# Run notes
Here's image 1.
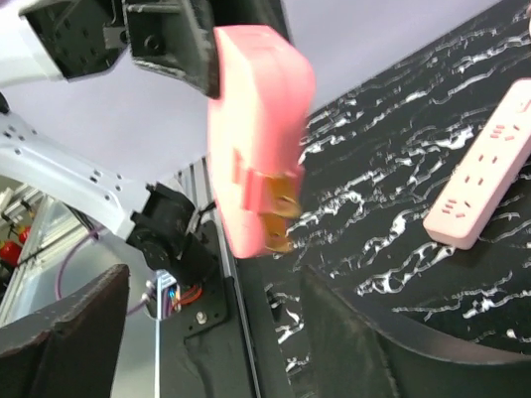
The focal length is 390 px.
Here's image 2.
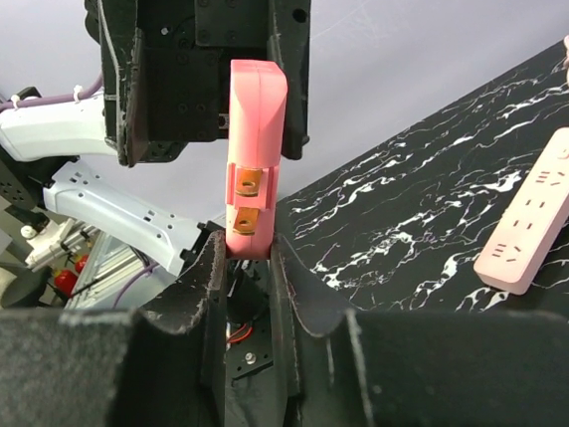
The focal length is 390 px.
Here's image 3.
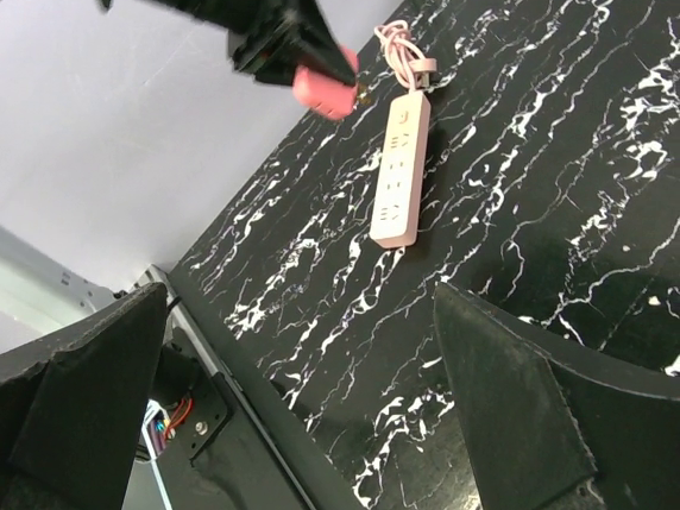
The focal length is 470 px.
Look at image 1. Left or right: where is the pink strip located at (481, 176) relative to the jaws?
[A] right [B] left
A
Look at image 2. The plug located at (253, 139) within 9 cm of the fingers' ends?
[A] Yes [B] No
A
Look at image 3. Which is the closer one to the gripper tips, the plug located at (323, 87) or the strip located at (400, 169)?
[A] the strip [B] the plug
B
